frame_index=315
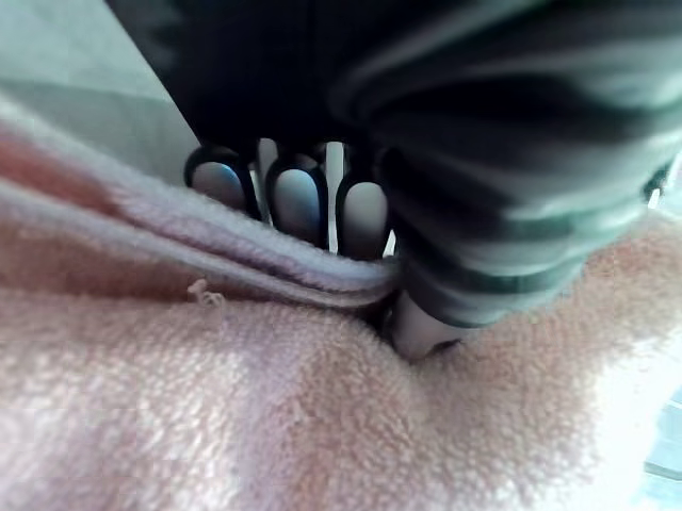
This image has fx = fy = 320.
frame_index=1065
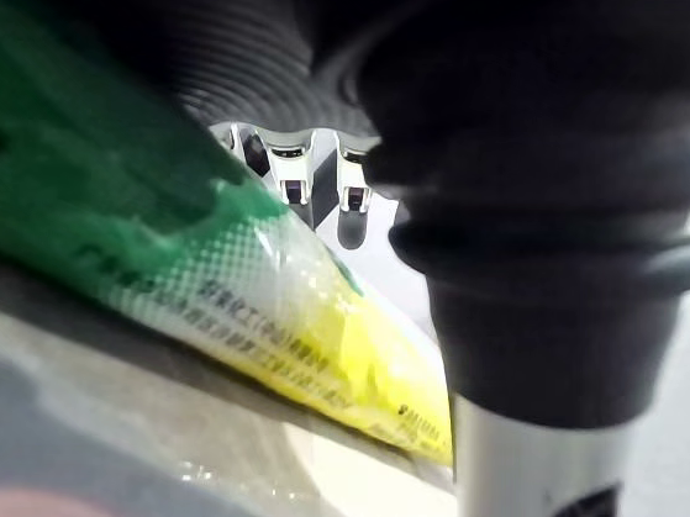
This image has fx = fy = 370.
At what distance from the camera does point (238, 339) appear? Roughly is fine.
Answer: 8 cm.
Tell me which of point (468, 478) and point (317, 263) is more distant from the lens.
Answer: Point (317, 263).
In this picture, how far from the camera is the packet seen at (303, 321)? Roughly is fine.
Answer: 9 cm.
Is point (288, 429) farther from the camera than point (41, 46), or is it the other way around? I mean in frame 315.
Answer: Point (41, 46).
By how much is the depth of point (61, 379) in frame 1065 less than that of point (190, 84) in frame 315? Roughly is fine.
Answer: 3 cm.
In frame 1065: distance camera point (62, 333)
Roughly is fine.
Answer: 7 cm.
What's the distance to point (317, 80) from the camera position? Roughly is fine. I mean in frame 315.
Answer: 7 cm.
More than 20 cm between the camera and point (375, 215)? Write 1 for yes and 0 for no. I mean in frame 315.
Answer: 0
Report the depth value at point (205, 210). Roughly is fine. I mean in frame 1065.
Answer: 7 cm.
